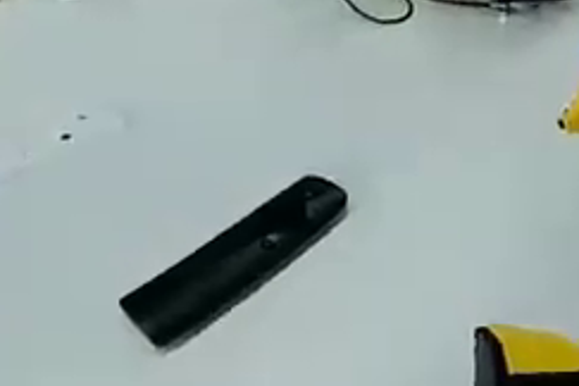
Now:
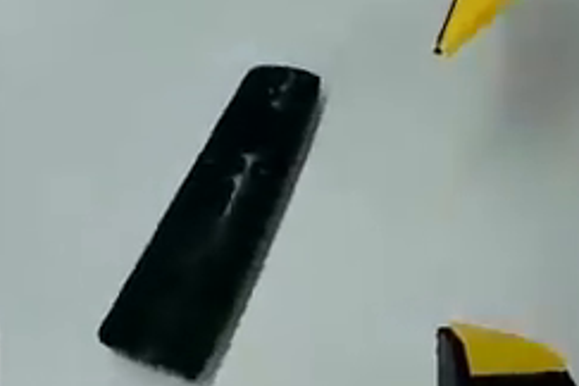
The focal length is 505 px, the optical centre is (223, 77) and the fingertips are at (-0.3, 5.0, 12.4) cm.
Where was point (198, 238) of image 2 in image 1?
[208, 275]
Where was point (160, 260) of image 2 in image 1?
[180, 276]
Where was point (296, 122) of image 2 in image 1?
[317, 223]
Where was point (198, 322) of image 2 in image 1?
[184, 317]
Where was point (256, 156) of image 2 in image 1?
[276, 236]
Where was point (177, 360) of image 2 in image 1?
[158, 333]
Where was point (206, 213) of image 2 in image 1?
[220, 261]
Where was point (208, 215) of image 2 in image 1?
[221, 262]
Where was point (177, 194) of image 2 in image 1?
[209, 242]
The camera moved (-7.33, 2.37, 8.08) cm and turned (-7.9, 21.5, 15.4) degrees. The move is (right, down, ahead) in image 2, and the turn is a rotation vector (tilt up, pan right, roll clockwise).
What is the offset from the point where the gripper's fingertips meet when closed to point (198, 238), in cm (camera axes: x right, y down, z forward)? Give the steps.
Same point in image 1: (208, 275)
Lens distortion: small
Corrected for the turn = (208, 275) rotated by (7.9, -21.5, -15.4) degrees = (62, 231)
Parallax in x = 62 - 198 = -136 px
Pixels from centre = 62 - 223 = -161 px
Depth = (focal length · move right - pixels from centre · move ahead) / parallax = (505 · (-7.33) - (-161) · 8.08) / (-136) = (-3701.65 - (-1300.88)) / (-136) = -2400.77 / (-136) = 17.7 cm
Right of the camera ≈ -0.9 cm
Down from the camera ≈ 5.8 cm
From the fingertips = (right, down, depth) - fingertips = (-0.9, 5.8, 17.7) - (-0.3, 5.0, 12.4) = (-0.6, 0.8, 5.3) cm
Between the fingers? no
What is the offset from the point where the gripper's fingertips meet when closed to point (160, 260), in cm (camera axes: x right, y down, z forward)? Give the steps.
Same point in image 1: (180, 276)
Lens distortion: significant, but it mostly cancels in the depth
Corrected for the turn = (180, 276) rotated by (7.9, -21.5, -15.4) degrees = (33, 243)
Parallax in x = 33 - 160 = -127 px
Pixels from centre = 33 - 223 = -190 px
Depth = (focal length · move right - pixels from centre · move ahead) / parallax = (505 · (-7.33) - (-190) · 8.08) / (-127) = (-3701.65 - (-1535.2)) / (-127) = -2166.45 / (-127) = 17.1 cm
Right of the camera ≈ -2.2 cm
Down from the camera ≈ 6.5 cm
From the fingertips = (right, down, depth) - fingertips = (-2.2, 6.5, 17.1) - (-0.3, 5.0, 12.4) = (-1.9, 1.5, 4.7) cm
Between the fingers? no
